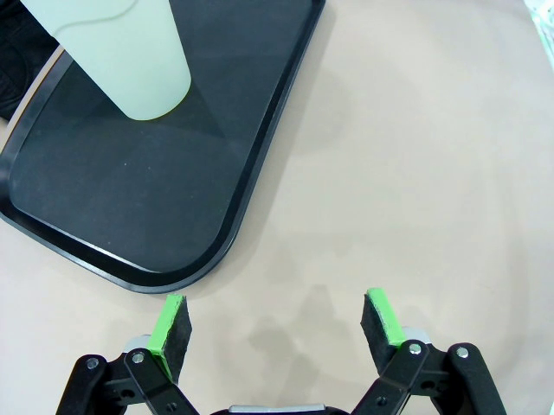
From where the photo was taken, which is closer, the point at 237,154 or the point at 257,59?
the point at 237,154

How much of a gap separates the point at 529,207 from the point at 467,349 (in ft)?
0.61

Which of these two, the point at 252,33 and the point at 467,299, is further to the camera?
the point at 252,33

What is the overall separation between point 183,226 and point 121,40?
12.6 cm

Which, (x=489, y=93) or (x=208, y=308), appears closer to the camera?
(x=208, y=308)

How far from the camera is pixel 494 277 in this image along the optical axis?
0.18 m

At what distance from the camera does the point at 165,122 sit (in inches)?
8.98

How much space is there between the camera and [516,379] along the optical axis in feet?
0.51

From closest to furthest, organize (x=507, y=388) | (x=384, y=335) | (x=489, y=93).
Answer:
1. (x=384, y=335)
2. (x=507, y=388)
3. (x=489, y=93)

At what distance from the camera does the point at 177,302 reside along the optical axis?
0.12m

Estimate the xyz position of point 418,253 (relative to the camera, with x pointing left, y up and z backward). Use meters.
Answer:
(-0.094, -0.027, -0.191)

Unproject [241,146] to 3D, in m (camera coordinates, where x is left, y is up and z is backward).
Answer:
(0.025, 0.047, -0.217)

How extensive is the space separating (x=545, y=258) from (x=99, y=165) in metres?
0.37

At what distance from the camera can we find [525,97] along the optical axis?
0.23m

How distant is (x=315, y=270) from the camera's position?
19.2 centimetres

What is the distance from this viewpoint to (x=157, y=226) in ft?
0.67

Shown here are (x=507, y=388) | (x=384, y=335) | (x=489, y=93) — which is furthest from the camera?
(x=489, y=93)

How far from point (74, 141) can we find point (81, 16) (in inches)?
5.56

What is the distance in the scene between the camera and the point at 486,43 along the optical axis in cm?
24.9

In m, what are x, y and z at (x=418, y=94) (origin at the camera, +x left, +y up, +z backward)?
(-0.118, 0.098, -0.228)

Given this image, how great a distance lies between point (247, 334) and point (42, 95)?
310mm

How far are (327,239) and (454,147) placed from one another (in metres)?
0.13

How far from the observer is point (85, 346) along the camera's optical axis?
0.598 ft
